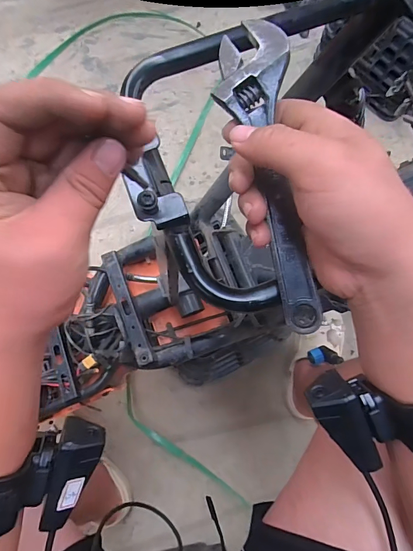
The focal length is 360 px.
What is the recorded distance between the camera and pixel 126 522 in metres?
0.741

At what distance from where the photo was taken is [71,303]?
0.639ft

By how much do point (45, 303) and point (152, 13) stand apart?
121.4 centimetres

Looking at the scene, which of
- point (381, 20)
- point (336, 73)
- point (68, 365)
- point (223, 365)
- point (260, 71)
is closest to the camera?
point (260, 71)

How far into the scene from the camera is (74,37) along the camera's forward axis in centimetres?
104.7

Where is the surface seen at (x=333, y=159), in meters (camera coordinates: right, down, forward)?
(0.061, -0.055, 0.173)

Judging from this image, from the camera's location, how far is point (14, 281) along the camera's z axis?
0.168 meters

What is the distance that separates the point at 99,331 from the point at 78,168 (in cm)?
43.8

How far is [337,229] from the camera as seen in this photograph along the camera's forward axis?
18.3cm

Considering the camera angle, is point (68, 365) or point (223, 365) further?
point (223, 365)

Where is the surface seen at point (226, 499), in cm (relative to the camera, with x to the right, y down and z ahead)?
(4.1, 46.3, 75.0)

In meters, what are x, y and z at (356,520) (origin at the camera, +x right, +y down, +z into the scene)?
(0.129, 0.211, 0.312)

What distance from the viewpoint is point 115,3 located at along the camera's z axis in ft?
3.516

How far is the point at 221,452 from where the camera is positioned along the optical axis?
2.616ft

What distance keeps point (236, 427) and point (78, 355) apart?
16.10 inches

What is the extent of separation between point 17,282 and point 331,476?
323 mm

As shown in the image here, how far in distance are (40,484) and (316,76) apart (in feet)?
1.406

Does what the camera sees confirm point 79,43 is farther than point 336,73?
Yes

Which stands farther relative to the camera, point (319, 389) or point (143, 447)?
point (143, 447)

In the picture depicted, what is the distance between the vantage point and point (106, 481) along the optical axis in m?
0.702

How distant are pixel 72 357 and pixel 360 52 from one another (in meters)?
0.537

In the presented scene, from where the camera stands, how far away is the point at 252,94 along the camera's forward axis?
0.765 feet

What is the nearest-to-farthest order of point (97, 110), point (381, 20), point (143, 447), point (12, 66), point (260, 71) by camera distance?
1. point (97, 110)
2. point (260, 71)
3. point (381, 20)
4. point (143, 447)
5. point (12, 66)
